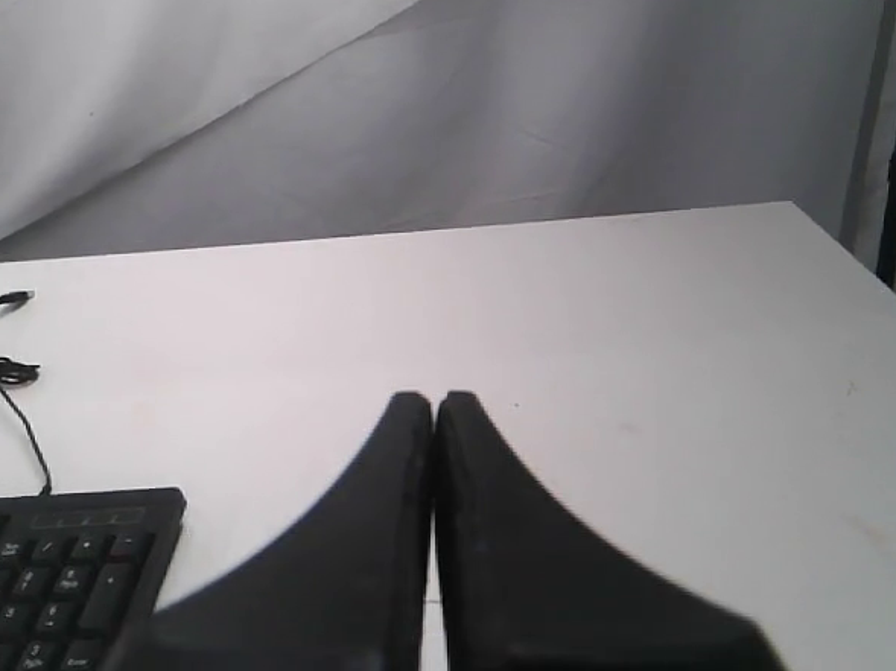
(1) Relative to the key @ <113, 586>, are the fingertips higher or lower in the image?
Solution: higher
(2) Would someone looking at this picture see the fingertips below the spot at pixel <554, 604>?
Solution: no
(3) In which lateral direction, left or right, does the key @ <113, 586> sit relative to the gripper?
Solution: left
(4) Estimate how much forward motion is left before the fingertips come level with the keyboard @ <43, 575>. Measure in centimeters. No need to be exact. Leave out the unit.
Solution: 18
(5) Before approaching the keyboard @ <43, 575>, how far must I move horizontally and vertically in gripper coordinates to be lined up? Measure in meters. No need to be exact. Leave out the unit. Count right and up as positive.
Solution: (-0.17, -0.18)
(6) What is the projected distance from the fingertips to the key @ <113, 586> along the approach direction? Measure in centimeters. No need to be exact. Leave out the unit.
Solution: 17
